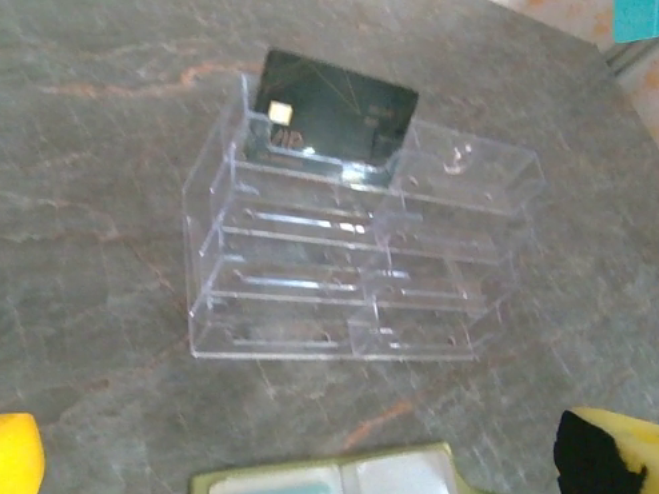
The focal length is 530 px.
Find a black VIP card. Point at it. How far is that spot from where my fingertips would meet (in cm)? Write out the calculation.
Where the fingertips would meet: at (294, 438), depth ≈ 9.4 cm
Black VIP card: at (328, 112), depth ≈ 26.1 cm
Ahead = object depth − fingertip depth = 26.1 − 9.4 = 16.7 cm
Right of the fingertips ≈ 1.9 cm
Down from the fingertips ≈ -10.0 cm
Distance = √(ahead² + right² + down²) = √(16.7² + 1.9² + (-10.0)²) = 19.6 cm
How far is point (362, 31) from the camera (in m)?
0.500
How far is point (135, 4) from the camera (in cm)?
37.8
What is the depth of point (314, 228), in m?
0.279
